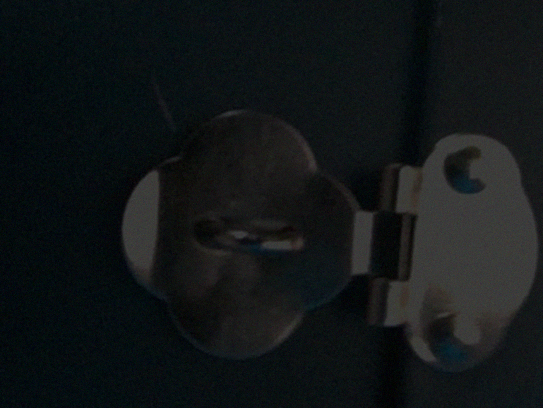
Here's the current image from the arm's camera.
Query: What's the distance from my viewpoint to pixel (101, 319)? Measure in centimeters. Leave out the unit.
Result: 5.8
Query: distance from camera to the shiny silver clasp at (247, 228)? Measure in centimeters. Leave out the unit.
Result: 5.3
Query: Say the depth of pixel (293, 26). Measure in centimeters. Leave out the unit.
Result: 6.1
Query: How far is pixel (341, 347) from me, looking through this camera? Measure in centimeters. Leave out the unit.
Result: 6.0
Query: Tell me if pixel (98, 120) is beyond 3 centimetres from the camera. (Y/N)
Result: Y
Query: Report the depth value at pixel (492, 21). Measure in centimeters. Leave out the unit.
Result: 6.3
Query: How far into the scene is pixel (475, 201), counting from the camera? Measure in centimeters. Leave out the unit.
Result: 5.8
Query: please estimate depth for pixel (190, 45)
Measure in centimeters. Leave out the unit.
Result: 6.0
